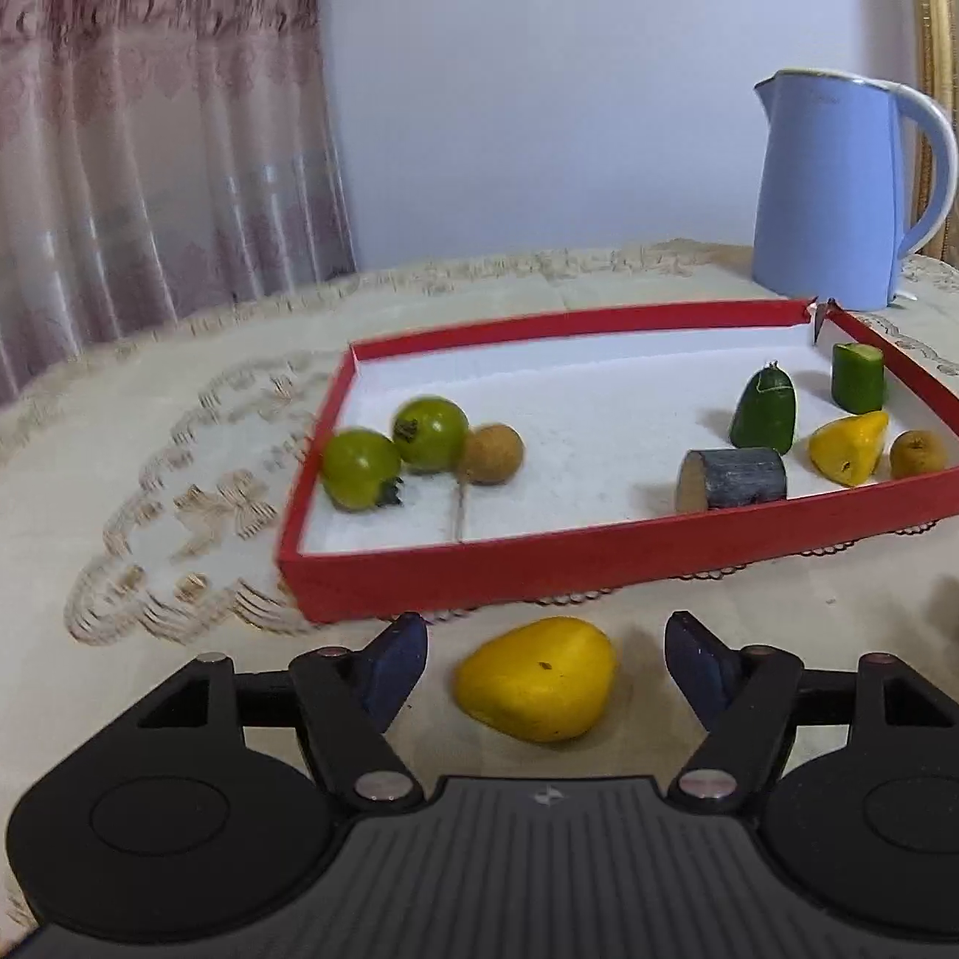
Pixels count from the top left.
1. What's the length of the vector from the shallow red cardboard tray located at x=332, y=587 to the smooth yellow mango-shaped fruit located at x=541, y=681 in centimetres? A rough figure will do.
8 centimetres
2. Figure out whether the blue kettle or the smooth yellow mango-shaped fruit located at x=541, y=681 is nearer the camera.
The smooth yellow mango-shaped fruit
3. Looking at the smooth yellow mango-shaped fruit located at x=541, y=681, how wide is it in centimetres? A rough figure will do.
4 centimetres
